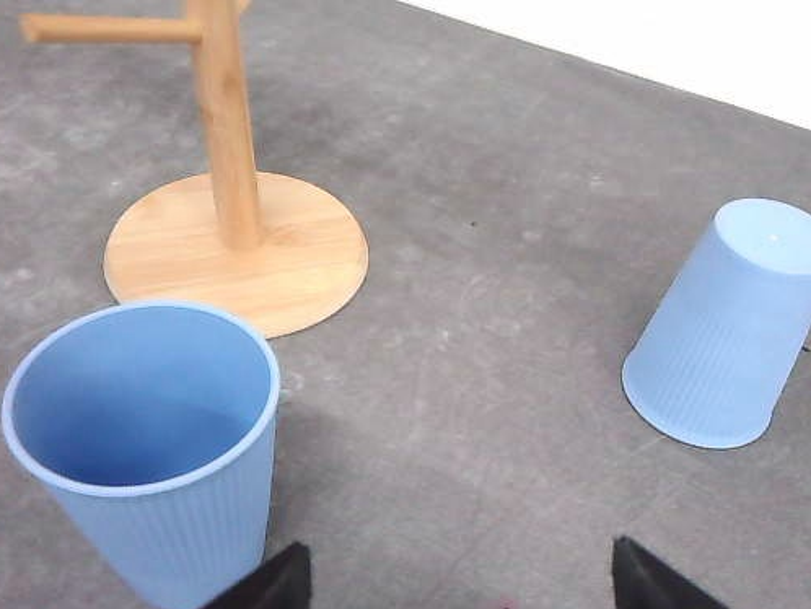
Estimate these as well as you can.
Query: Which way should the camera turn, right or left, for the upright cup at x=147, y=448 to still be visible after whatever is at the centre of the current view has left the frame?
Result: Left.
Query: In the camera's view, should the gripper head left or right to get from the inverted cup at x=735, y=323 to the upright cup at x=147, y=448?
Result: Left.
